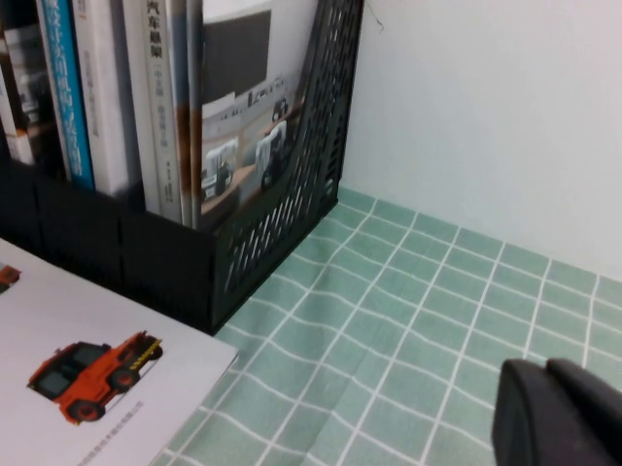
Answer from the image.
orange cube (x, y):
Not visible.
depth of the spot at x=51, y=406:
15.7 inches.
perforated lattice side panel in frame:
Yes.
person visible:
No.
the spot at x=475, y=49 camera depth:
21.8 inches.
